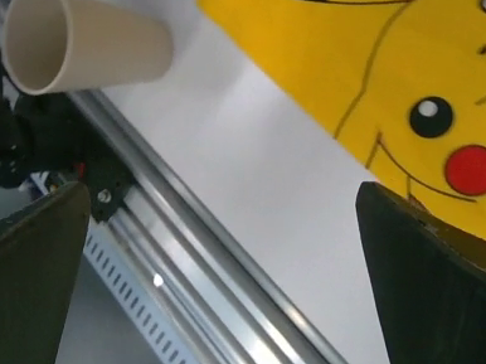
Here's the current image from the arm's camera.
Looking at this shot, is the cup seen at (78, 32) on the right side of the fingertips?
[A] Yes
[B] No
=> B
Would a 33 cm advance along the gripper axis move the fingertips beyond the level of the cup seen at (78, 32)?
[A] Yes
[B] No
=> A
